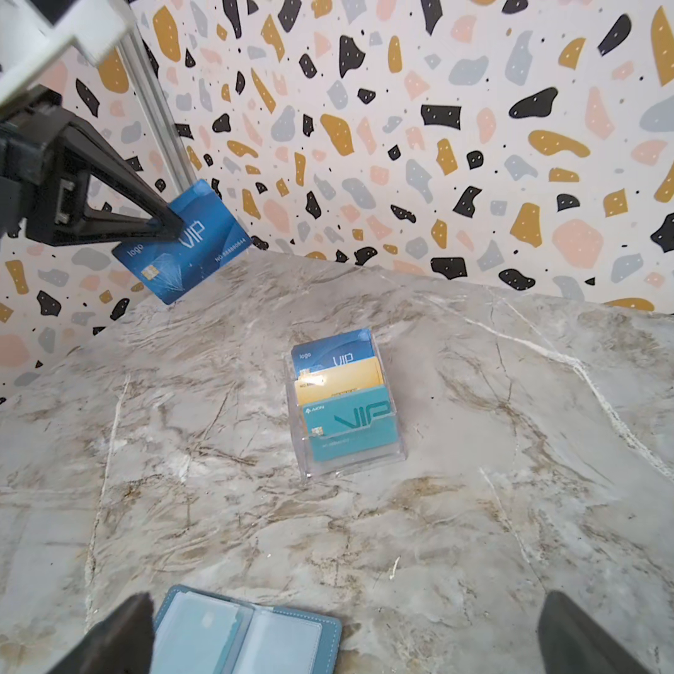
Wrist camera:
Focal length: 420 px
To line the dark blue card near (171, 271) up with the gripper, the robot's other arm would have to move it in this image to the right.
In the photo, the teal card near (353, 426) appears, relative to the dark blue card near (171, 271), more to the right.
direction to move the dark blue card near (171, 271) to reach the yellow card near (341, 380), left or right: right
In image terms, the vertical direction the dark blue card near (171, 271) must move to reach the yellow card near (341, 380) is down.
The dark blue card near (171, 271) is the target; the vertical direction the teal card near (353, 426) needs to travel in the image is up.
